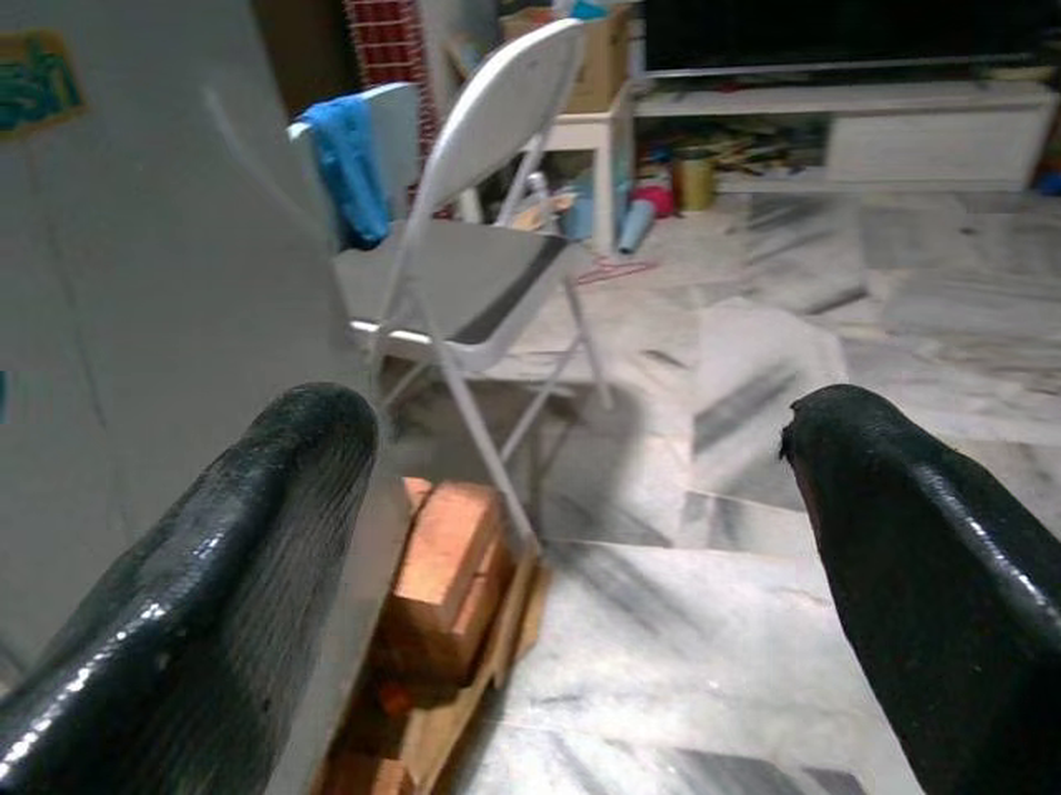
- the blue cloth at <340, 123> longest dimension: 22.2 centimeters
